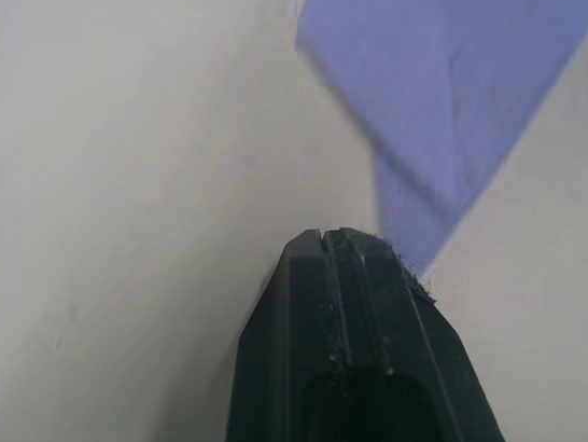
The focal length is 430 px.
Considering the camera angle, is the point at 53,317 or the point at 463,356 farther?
the point at 53,317

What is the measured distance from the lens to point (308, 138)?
108 mm

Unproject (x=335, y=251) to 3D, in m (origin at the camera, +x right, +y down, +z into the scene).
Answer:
(0.007, 0.005, 0.073)

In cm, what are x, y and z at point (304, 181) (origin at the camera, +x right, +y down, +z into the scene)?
(0.3, -1.0, 10.4)

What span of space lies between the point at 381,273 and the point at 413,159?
0.04 meters

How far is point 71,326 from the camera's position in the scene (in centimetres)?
9.1

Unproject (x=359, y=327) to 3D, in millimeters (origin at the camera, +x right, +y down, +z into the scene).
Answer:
(9, 15, 61)

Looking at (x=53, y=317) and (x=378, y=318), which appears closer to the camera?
(x=378, y=318)

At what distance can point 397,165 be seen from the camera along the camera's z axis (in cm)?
10.0

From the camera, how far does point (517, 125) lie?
0.10 metres

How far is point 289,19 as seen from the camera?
0.12 metres

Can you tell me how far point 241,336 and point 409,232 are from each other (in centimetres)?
4.4

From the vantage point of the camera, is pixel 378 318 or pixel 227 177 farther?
pixel 227 177

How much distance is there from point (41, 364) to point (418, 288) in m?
0.08

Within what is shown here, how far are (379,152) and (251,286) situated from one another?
44mm

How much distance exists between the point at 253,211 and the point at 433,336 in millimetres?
52

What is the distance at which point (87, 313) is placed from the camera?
0.09 metres

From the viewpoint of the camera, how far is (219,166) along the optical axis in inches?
4.19

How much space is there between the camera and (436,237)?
9.3cm

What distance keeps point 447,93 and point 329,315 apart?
0.238 ft

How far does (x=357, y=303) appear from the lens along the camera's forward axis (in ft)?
0.21
